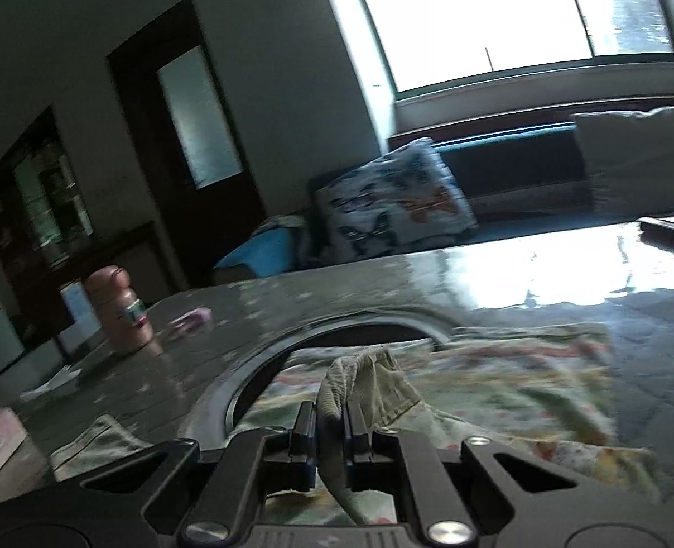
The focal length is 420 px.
What's the depth to the pink scrap? Answer in cm.
70.3

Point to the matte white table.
not in the image

Guess how far the spot at (160, 39) is from the lens. Answer in cm.
236.9

Quick one: depth of the spot at (244, 98)? Answer in cm.
224.9

